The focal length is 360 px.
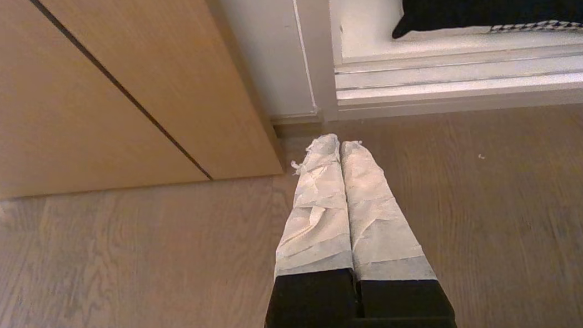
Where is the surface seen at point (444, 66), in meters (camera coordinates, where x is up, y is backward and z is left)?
(0.204, -0.740, -0.321)

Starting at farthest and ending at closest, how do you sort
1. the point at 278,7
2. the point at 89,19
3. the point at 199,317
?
1. the point at 199,317
2. the point at 278,7
3. the point at 89,19

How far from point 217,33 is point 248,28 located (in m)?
0.166

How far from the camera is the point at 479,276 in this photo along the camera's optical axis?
638 millimetres

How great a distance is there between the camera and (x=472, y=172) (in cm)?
71.4

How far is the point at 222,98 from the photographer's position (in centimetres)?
48.4

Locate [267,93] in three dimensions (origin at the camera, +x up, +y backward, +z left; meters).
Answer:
(0.132, -0.681, 0.044)

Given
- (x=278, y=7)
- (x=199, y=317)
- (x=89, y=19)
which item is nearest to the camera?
(x=89, y=19)

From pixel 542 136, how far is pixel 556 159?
5.5cm

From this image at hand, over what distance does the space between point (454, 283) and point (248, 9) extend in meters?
0.575

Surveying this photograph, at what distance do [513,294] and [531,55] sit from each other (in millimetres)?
477

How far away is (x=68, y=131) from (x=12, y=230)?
17.36 inches

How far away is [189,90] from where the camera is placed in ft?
1.524

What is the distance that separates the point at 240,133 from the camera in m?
0.576

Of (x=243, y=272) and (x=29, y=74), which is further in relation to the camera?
(x=243, y=272)

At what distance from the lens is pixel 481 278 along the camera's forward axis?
25.03 inches

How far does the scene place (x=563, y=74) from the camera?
0.694 metres

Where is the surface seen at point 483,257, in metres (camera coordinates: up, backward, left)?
(-0.173, -0.648, -0.354)

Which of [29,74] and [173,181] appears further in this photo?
[173,181]

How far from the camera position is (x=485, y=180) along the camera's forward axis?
2.306ft

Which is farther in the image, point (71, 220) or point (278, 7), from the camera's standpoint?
point (71, 220)

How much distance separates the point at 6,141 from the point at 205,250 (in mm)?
379

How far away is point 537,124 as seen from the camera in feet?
2.403
